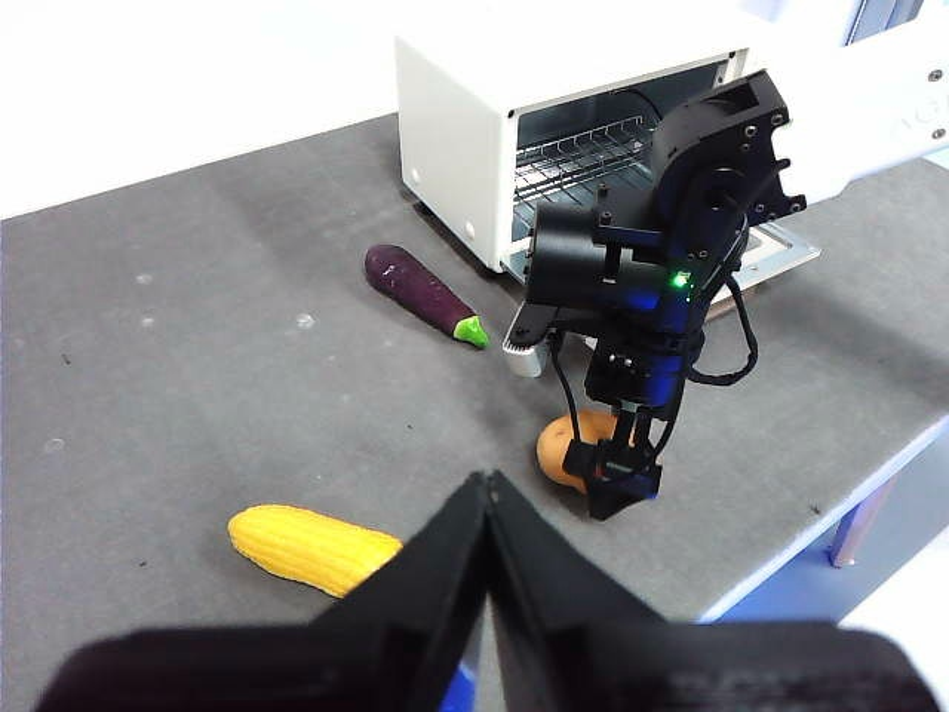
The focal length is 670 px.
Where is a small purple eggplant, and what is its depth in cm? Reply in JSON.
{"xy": [393, 270], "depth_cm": 66.3}
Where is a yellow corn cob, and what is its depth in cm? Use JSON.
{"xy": [323, 552], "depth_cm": 44.1}
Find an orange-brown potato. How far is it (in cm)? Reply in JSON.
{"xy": [598, 423], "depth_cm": 51.2}
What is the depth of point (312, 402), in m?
0.58
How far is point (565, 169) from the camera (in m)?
0.80
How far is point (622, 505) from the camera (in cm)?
47.1
